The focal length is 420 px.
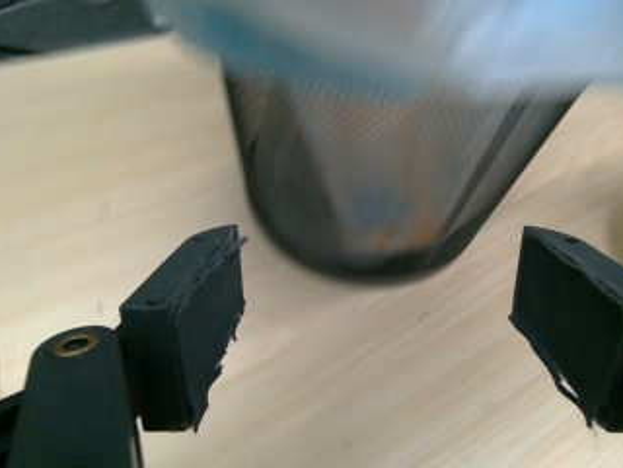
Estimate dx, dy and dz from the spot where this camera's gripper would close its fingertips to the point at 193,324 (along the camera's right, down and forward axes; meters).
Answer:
(-0.039, 0.008, -0.037)

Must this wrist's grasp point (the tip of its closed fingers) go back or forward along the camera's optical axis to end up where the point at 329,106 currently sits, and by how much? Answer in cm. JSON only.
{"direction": "forward", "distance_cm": 8.1}

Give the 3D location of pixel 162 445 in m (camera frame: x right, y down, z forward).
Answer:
(-0.079, 0.113, 0.232)

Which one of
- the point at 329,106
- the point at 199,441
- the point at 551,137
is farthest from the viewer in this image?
the point at 551,137

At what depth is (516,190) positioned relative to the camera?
35.2 cm

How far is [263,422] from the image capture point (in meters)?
0.24

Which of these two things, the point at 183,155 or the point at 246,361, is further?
the point at 183,155

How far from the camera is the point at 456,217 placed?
0.806 feet

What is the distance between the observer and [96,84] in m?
0.40

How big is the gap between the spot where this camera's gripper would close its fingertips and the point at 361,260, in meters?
0.16

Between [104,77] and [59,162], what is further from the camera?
[104,77]

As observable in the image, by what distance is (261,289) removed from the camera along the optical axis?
28.6cm

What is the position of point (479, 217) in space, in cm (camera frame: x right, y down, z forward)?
(10.8, -1.1, 26.3)

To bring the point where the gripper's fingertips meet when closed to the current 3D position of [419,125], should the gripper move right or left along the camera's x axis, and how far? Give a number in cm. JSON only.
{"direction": "right", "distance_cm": 3.1}

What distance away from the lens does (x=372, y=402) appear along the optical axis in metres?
0.25

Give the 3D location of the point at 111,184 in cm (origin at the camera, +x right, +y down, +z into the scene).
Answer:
(-15.0, -3.7, 33.1)

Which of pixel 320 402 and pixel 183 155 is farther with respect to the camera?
pixel 183 155

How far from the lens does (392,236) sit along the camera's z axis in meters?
0.25

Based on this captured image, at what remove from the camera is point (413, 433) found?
23.4 centimetres

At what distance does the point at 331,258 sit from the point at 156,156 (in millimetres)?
174

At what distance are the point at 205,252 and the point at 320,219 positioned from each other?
0.17 metres

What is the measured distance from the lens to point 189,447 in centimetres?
23.2

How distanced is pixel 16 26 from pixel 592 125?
197.6 cm

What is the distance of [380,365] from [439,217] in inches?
3.87

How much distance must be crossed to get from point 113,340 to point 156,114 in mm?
353

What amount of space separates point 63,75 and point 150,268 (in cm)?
24.1

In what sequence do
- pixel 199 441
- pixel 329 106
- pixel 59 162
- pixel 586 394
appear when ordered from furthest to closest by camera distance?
pixel 59 162 → pixel 199 441 → pixel 329 106 → pixel 586 394
